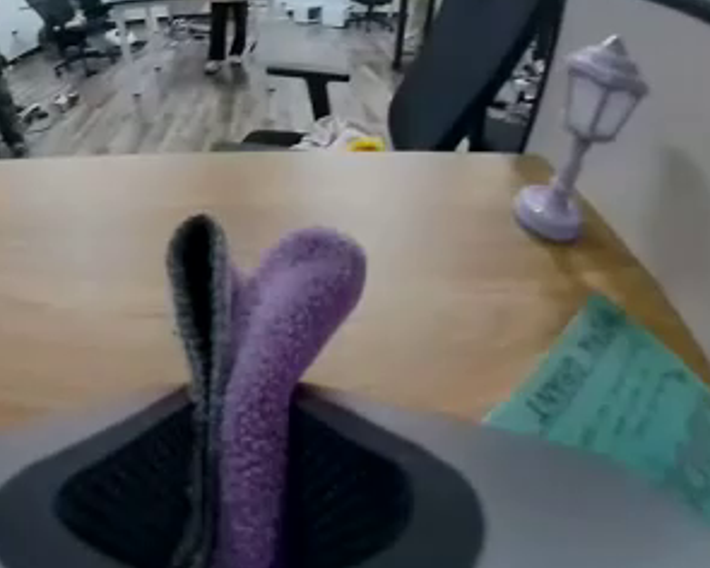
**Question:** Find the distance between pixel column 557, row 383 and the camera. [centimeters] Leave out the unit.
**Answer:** 22.3

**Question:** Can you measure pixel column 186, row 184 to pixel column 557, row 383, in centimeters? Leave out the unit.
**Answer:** 36.1

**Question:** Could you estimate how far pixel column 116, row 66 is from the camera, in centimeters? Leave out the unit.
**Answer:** 262.0

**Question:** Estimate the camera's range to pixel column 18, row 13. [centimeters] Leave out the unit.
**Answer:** 215.2

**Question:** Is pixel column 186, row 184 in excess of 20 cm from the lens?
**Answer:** Yes.

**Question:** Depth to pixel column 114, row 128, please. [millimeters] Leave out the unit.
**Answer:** 1810

